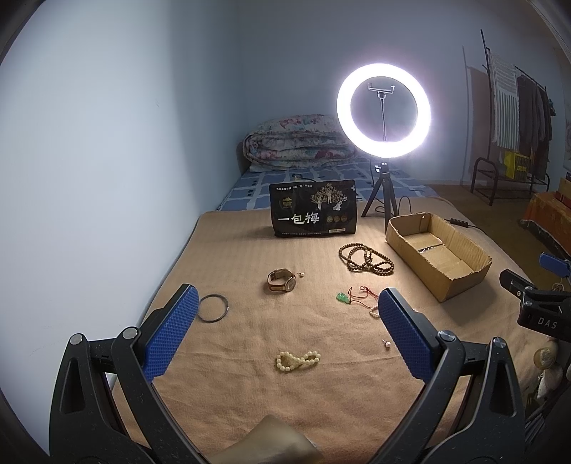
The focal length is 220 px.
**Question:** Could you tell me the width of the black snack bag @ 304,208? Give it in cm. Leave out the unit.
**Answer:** 15.0

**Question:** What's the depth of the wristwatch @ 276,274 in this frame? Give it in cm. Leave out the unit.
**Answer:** 47.4

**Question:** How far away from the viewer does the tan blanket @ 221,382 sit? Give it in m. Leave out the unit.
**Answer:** 0.266

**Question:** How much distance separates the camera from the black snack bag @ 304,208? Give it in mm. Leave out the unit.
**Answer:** 601

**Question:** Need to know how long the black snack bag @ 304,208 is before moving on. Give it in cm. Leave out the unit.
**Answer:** 23.6

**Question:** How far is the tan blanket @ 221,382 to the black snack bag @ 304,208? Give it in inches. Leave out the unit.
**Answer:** 18.4

